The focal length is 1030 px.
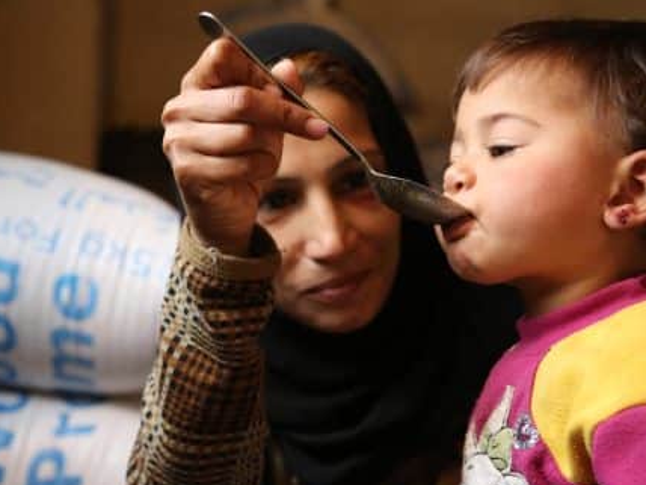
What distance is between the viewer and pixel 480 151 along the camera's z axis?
0.70m

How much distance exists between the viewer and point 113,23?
6.57 feet

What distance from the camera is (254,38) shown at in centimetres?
106

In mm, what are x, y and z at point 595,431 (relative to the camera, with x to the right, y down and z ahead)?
(152, 106, 580)

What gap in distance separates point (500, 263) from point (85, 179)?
658 mm

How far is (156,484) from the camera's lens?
854 millimetres

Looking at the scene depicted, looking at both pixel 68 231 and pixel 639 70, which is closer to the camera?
pixel 639 70

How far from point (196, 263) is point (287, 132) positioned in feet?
0.39

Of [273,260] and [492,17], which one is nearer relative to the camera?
[273,260]

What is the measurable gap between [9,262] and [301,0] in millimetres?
1030

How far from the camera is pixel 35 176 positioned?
118cm

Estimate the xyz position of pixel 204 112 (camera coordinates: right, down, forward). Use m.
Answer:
(-0.08, -0.09, 0.69)

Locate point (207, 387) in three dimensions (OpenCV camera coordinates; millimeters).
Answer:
(-89, 111, 785)

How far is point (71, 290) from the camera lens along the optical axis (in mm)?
1106

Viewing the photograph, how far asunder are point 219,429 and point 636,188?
14.3 inches

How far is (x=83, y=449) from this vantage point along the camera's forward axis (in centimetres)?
113

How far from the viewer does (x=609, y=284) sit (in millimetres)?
697

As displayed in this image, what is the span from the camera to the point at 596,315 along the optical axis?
0.67 meters

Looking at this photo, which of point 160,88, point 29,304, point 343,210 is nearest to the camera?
point 343,210

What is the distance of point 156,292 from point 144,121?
0.96 meters

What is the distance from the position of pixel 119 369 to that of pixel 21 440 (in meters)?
0.14

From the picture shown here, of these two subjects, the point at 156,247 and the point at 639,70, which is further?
the point at 156,247

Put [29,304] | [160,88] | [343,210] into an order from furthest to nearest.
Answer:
[160,88] > [29,304] > [343,210]
